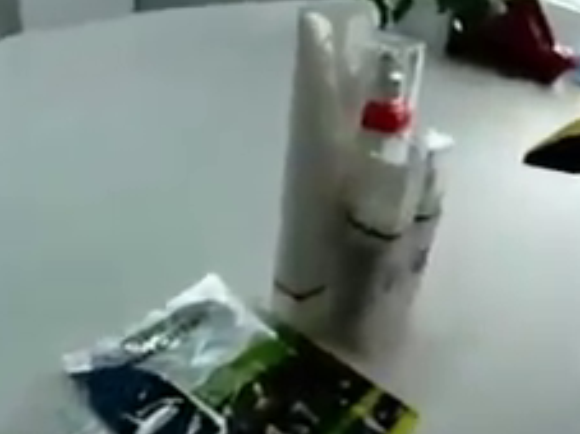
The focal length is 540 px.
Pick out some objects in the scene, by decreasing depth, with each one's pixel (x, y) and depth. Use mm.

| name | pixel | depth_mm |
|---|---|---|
| clear bottle with red cap | [379, 185] | 247 |
| white bottle | [381, 182] | 246 |
| white bottle | [433, 149] | 245 |
| white bottle | [328, 80] | 221 |

